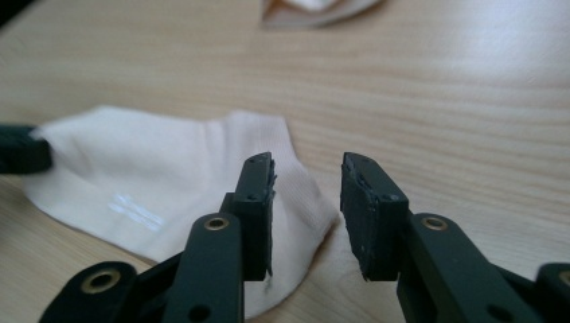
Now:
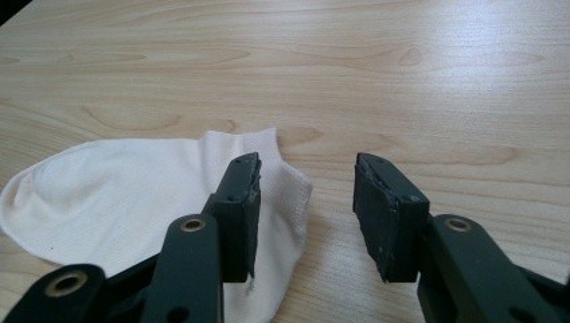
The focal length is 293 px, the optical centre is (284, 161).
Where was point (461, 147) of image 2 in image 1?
out of view
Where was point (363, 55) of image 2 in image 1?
out of view
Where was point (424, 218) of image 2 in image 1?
on the gripper
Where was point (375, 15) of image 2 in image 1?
out of view
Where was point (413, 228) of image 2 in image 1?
on the gripper
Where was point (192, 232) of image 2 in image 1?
on the gripper
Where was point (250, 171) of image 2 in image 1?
on the gripper
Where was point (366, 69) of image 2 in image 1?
out of view
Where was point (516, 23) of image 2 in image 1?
out of view
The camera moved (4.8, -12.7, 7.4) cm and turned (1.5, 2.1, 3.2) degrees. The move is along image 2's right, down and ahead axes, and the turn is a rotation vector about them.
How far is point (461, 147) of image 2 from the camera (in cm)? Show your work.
Same point in image 1: out of view, so can't triangulate
Estimated depth ≈ 12.5 cm
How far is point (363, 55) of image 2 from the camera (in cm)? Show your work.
Same point in image 1: out of view, so can't triangulate
Estimated depth ≈ 17.2 cm
